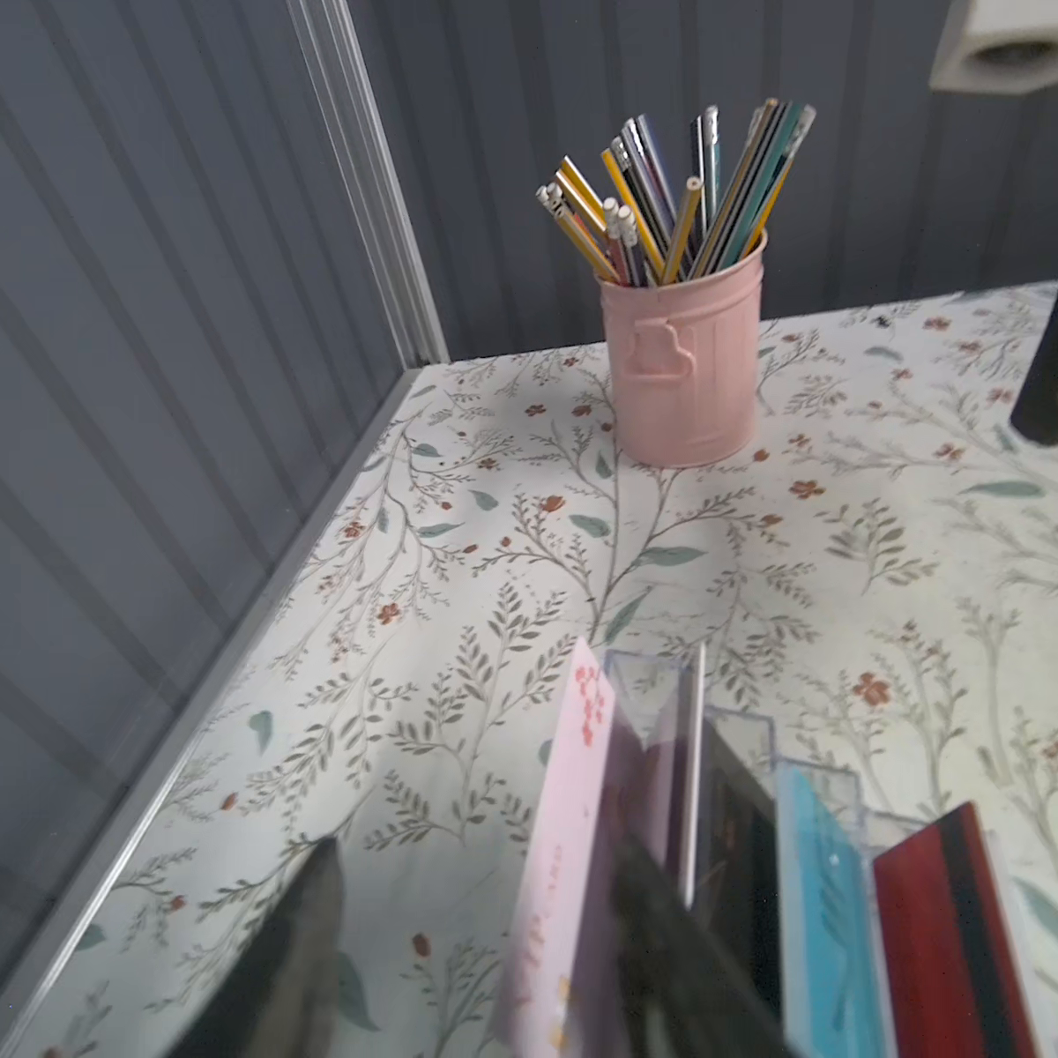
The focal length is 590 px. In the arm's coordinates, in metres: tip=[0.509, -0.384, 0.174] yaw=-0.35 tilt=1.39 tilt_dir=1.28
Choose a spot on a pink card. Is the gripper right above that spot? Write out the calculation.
Pink card: at (562, 826)
Going straight down, the gripper lands at: (533, 980)
Error right in the image ≈ 0.010 m
Error up in the image ≈ 0.029 m
Image right, in the arm's axes = (cos(yaw), sin(yaw)) = (cos(-0.35), sin(-0.35)) = (0.939, -0.343)
Image up, in the arm's axes = (-sin(yaw), cos(yaw)) = (0.343, 0.939)
Move = error right × image right + error up × image up = 0.010 × (0.939, -0.343) + 0.029 × (0.343, 0.939) = (0.019, 0.024) m
New position = tip + move = (0.509, -0.384) + (0.019, 0.024) = (0.528, -0.360) m
Length of the move = √(0.019² + 0.024²) = 0.031 m
Lined up (within 0.02 m)? 0.031 ≥ 0.02, so no
